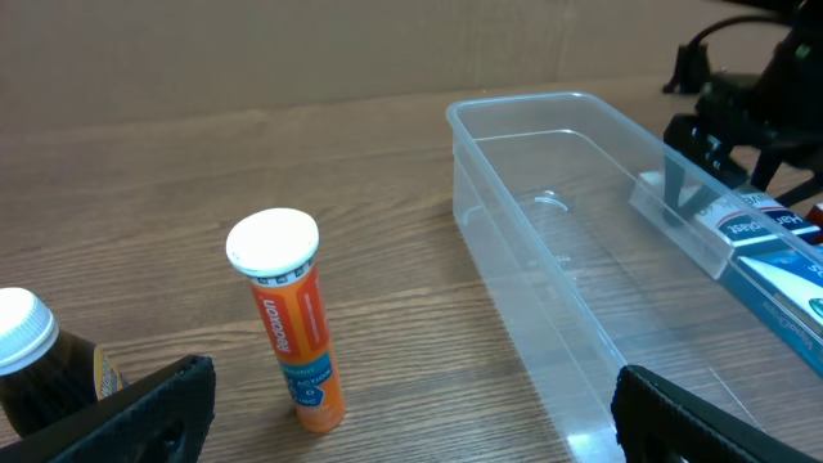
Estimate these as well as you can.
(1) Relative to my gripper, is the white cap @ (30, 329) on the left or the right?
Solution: left
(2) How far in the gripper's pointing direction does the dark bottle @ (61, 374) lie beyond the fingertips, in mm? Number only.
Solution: 56
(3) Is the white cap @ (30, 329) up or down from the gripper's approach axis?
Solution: down
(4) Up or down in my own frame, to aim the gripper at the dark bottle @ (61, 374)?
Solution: down
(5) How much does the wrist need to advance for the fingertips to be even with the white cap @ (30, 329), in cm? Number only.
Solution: 6
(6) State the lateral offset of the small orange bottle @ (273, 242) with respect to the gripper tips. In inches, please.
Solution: left by 2
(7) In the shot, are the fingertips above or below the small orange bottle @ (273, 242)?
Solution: below
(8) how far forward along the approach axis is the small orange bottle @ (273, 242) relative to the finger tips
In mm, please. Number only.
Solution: 66
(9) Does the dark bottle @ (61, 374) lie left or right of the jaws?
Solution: left
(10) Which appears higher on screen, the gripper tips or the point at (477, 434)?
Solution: the gripper tips
